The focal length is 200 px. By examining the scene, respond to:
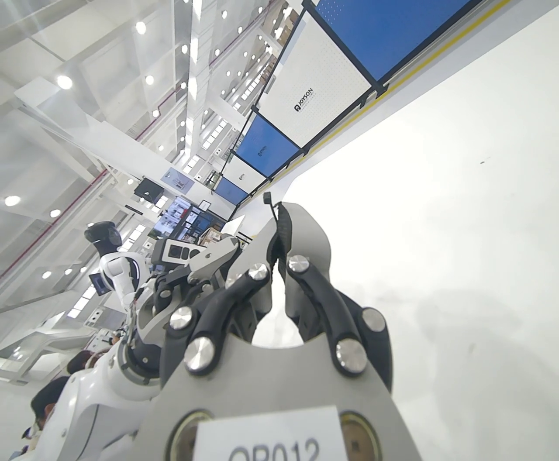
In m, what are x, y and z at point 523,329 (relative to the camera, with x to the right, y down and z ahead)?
(0.147, 0.073, 0.124)

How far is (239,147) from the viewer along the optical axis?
3.498 metres

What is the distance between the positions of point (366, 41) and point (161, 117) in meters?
4.966

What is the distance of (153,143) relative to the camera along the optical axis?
487.3cm

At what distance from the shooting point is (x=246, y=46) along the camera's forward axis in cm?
523.1

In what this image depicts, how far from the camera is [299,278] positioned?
3.21 inches

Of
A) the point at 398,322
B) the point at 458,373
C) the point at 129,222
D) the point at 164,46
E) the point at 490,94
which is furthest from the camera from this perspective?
the point at 129,222

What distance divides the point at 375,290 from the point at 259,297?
0.183 meters

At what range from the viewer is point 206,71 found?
461.3cm

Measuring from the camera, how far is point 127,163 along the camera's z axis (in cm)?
363.2

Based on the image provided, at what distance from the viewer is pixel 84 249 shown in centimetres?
466.8

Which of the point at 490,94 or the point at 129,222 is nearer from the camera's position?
the point at 490,94

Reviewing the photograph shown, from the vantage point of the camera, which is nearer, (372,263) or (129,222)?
(372,263)

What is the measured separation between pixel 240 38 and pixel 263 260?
7.001 metres

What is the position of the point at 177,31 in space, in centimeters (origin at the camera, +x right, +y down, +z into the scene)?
(-226.5, -360.4, 379.4)

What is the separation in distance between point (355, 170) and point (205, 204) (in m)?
4.408

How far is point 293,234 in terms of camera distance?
0.102 m
